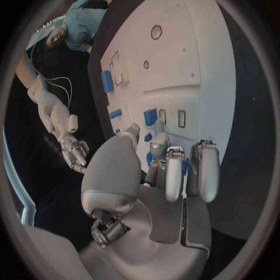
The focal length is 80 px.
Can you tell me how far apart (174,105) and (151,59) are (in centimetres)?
7.6

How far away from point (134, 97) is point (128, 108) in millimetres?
39

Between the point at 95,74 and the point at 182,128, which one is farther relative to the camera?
the point at 95,74

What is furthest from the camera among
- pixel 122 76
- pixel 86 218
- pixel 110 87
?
pixel 86 218

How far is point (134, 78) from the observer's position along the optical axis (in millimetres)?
159

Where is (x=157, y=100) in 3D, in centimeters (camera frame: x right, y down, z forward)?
(3.0, -6.0, 13.7)

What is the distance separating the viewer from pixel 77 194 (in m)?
0.652

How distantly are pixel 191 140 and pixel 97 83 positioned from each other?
450 mm

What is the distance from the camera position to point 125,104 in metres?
0.216

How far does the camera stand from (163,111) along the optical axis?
0.444ft

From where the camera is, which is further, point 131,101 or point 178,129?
point 131,101

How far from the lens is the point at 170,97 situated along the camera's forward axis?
11.9 centimetres

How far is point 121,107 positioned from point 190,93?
19.6 cm

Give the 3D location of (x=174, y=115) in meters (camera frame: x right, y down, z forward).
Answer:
(0.055, -0.034, 0.122)

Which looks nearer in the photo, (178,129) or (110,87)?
(178,129)

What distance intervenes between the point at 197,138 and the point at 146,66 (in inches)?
5.26

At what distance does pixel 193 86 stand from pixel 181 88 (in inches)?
0.75

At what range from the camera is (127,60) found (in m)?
0.149

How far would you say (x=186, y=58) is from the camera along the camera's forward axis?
0.074 m

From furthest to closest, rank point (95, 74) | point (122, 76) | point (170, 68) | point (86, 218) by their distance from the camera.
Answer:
point (86, 218) → point (95, 74) → point (122, 76) → point (170, 68)

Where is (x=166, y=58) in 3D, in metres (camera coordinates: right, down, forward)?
(0.038, -0.100, 0.092)

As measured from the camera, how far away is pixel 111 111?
0.292 metres

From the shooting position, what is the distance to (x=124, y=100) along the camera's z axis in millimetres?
213
